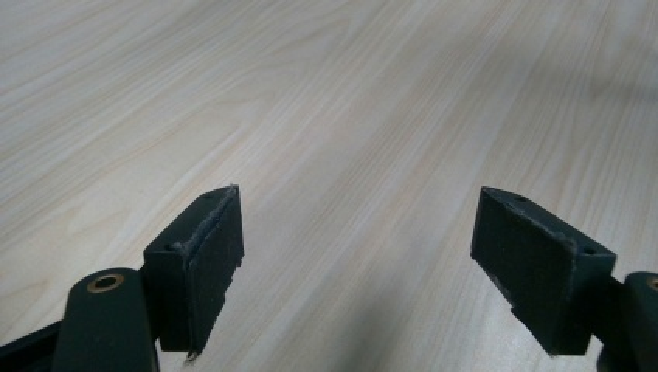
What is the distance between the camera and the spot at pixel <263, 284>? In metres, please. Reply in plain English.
Its depth is about 0.141 metres.
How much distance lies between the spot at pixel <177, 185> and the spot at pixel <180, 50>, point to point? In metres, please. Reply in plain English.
Roughly 0.114 metres in a straight line.
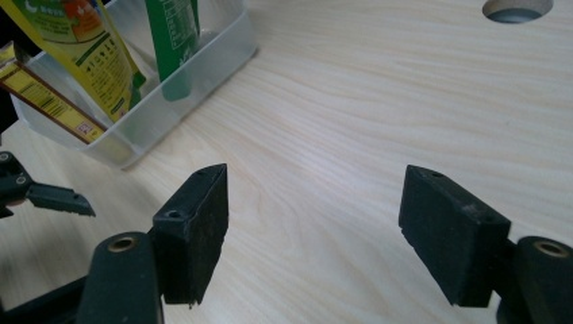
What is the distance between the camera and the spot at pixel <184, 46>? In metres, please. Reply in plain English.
Its depth is about 0.293 metres.
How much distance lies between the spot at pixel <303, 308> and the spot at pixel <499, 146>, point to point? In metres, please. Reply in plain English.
Roughly 0.164 metres in a straight line.
